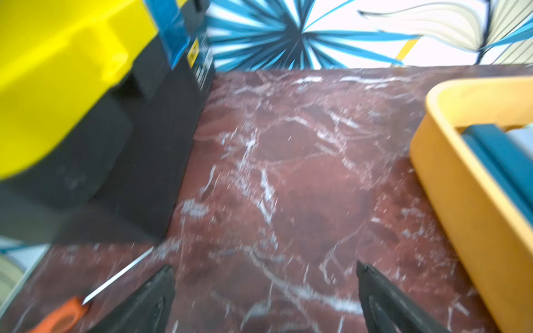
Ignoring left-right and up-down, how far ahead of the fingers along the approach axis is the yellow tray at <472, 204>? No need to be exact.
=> about 2 in
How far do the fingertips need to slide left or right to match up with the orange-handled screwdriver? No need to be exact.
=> left by 6 in
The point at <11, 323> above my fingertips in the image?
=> no
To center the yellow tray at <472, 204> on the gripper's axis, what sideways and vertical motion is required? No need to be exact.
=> right by 6 in; up by 0 in
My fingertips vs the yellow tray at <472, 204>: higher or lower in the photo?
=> lower
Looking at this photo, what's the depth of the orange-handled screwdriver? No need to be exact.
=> about 6 in
